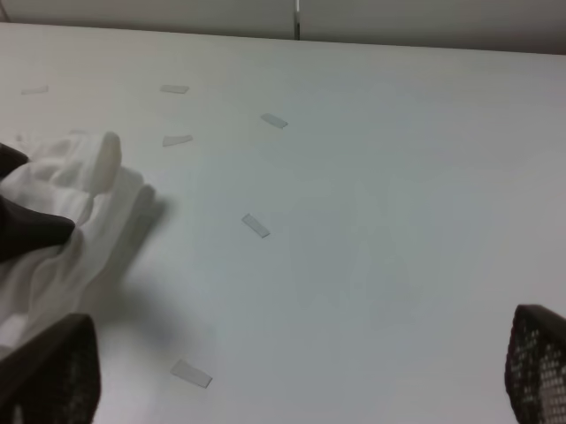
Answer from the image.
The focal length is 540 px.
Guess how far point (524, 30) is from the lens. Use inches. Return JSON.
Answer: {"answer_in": 25.8}
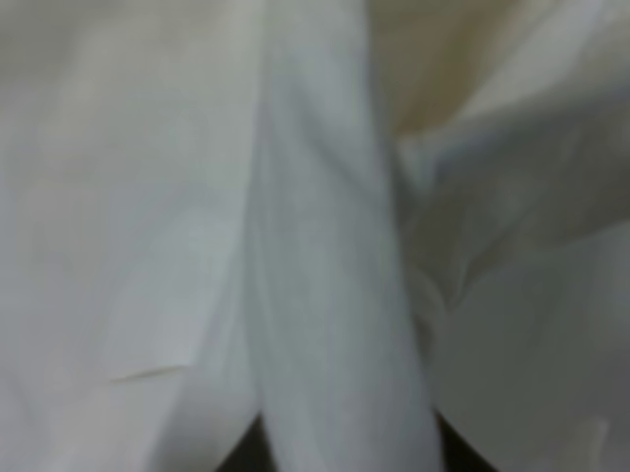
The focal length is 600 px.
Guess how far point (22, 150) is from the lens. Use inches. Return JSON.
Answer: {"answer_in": 7.0}
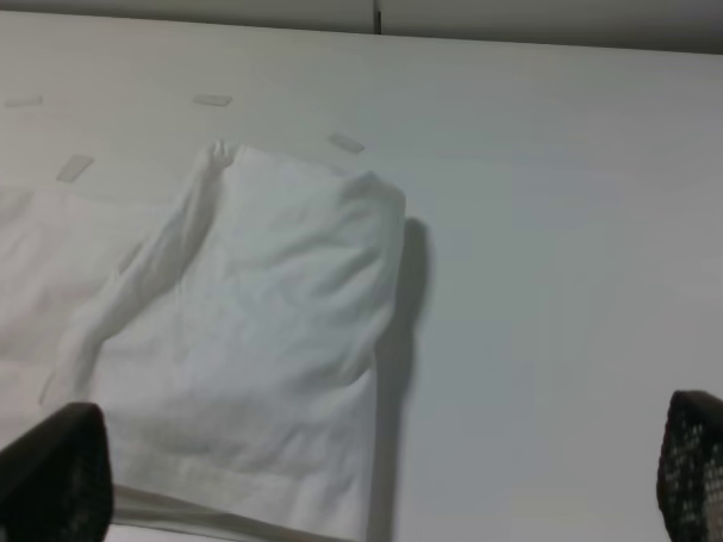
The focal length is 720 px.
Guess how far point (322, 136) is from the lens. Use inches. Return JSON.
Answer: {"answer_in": 23.1}
